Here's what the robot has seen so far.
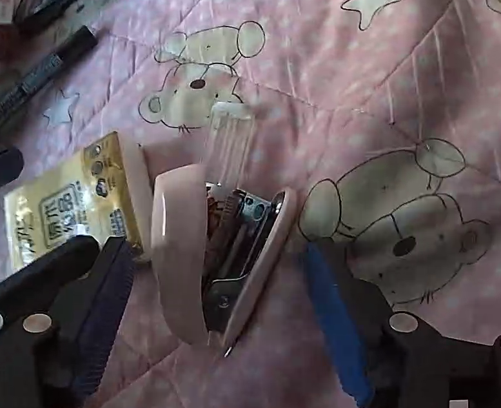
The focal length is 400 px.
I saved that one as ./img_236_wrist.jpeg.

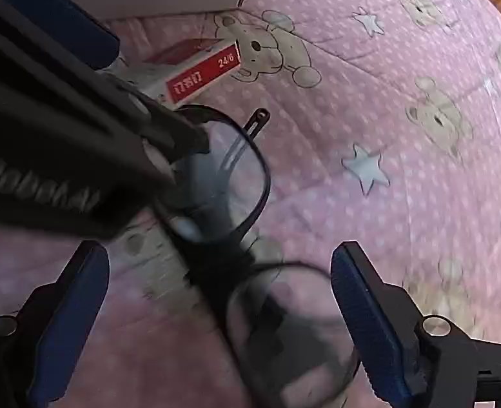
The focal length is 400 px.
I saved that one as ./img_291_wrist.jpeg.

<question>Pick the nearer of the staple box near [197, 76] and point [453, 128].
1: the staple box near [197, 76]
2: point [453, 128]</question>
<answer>1: the staple box near [197, 76]</answer>
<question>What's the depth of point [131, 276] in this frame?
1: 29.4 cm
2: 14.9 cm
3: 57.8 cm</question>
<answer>2: 14.9 cm</answer>
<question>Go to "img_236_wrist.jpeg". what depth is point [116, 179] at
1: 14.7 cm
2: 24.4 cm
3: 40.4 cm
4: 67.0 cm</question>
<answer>1: 14.7 cm</answer>
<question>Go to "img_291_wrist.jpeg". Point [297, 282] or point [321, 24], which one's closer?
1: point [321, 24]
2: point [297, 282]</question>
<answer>2: point [297, 282]</answer>
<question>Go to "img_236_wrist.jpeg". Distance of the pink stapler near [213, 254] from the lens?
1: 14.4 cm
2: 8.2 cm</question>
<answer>1: 14.4 cm</answer>
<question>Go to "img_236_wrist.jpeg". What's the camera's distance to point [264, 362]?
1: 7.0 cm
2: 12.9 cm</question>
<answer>2: 12.9 cm</answer>
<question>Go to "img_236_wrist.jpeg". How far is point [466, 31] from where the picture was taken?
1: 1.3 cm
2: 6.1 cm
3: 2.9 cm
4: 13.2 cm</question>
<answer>4: 13.2 cm</answer>
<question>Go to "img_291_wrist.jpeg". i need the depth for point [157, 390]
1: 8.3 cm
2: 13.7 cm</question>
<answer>2: 13.7 cm</answer>
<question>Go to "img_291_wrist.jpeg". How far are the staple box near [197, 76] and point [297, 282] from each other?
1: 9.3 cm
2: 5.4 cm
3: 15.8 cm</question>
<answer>1: 9.3 cm</answer>
